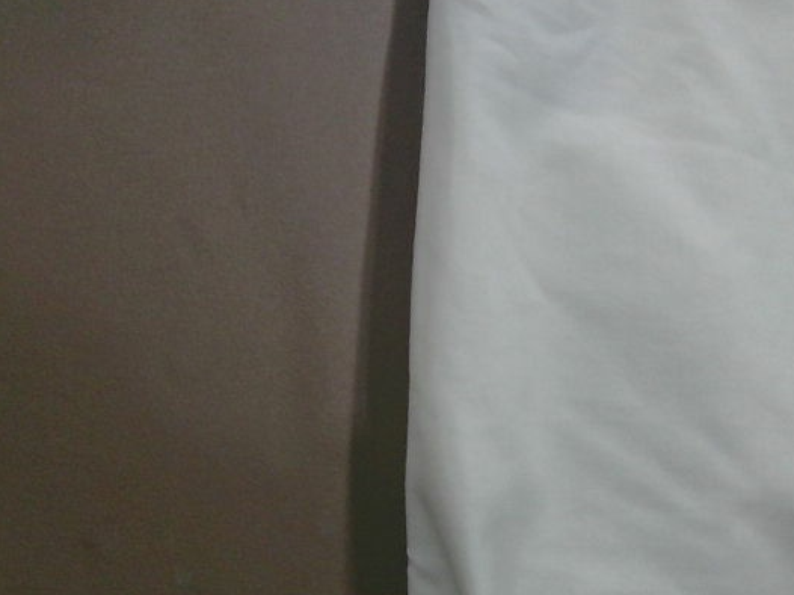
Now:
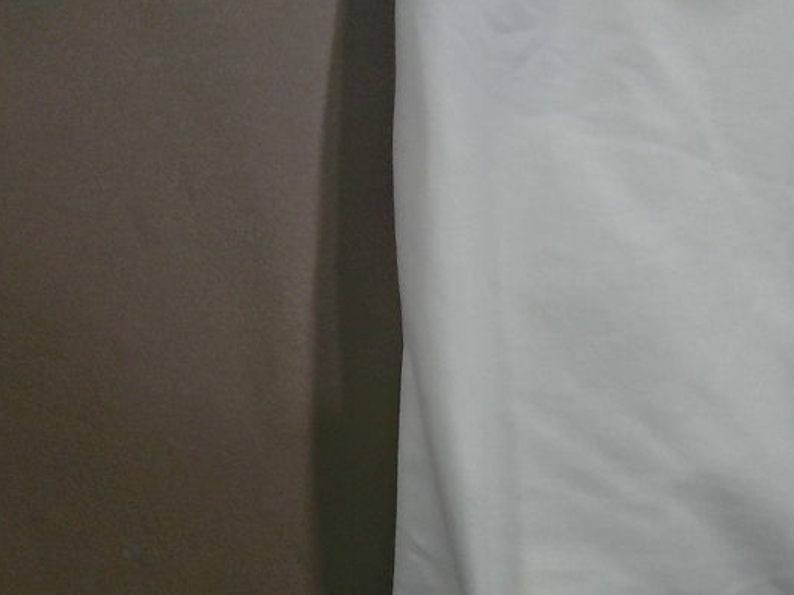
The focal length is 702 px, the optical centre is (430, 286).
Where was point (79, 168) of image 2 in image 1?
[131, 181]
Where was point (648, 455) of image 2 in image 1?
[713, 474]
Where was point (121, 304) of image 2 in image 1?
[175, 320]
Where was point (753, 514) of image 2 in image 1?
out of view
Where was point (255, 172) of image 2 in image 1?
[309, 184]
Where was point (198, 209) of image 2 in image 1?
[251, 222]
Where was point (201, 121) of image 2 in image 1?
[254, 132]
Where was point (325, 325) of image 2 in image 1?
[380, 340]
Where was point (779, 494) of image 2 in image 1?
out of view
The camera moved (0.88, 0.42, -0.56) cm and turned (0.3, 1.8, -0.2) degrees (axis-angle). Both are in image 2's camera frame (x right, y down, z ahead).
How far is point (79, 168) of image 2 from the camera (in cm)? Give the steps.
Same point in image 1: (131, 181)
Lens distortion: small
With the camera's turn undone = (131, 181) rotated by (-0.3, -1.8, 0.2) degrees = (105, 182)
Shift in x = 105 - 79 = 26 px
Pixels from centre = 105 - 430 = -325 px
Depth = (focal length · move right - pixels from centre · move ahead) / shift = (702 · 0.88 - (-325) · (-0.56)) / 26 = (617.76 - 182) / 26 = 435.76 / 26 = 16.8 cm
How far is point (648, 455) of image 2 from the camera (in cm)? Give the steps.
Same point in image 1: (713, 474)
Lens distortion: small
With the camera's turn undone = (713, 474) rotated by (-0.3, -1.8, 0.2) degrees = (687, 477)
Shift in x = 687 - 648 = 39 px
Pixels from centre = 687 - 430 = 257 px
Depth = (focal length · move right - pixels from centre · move ahead) / shift = (702 · 0.88 - 257 · (-0.56)) / 39 = (617.76 - (-143.92)) / 39 = 761.68 / 39 = 19.5 cm
